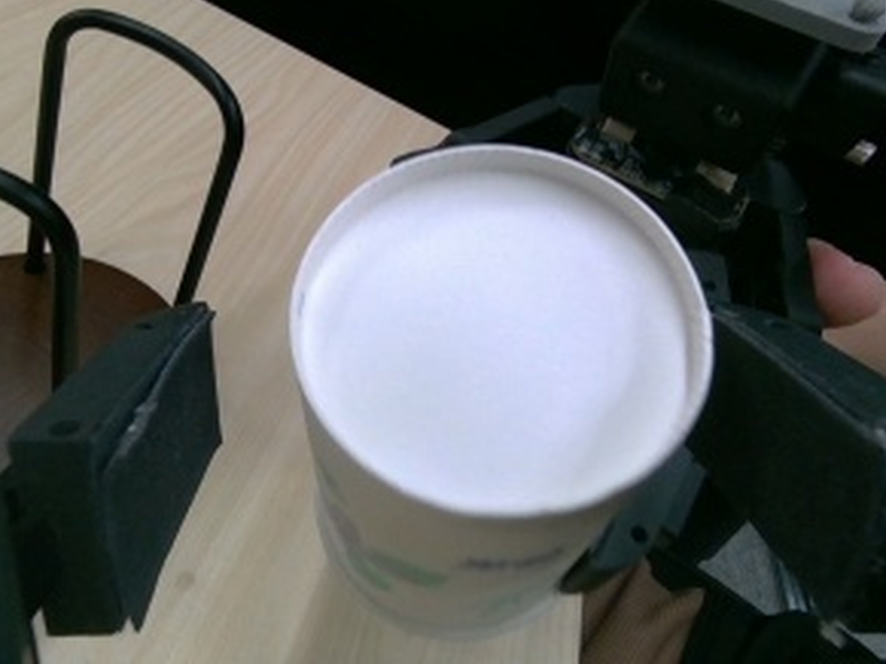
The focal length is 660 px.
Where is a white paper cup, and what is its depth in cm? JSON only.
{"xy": [503, 327], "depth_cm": 8.7}
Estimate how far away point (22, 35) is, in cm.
39.3
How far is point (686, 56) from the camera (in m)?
0.153
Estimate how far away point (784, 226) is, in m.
0.167
